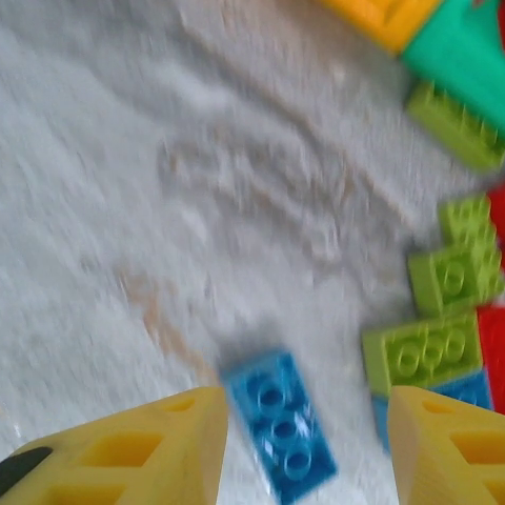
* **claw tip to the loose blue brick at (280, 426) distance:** 101mm.
